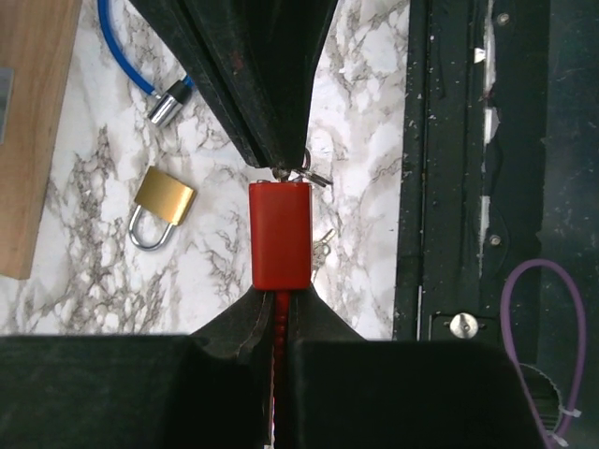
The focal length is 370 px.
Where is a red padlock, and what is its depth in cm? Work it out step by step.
Location: (280, 236)
Opposite edges: (279, 182), (284, 290)
Apparent size = √((284 − 279)² + (290 − 182)²) = 108 px
Real size ≈ 3.0 cm
Distance = focal length × real size ÷ apparent size = 370 × 3.0 ÷ 108 = 10.3 cm
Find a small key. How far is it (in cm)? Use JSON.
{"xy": [284, 171], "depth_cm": 11.3}
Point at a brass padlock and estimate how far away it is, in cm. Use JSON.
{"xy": [163, 201], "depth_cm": 44.8}
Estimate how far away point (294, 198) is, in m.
0.100
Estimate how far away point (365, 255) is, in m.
0.426
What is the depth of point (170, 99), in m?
0.436
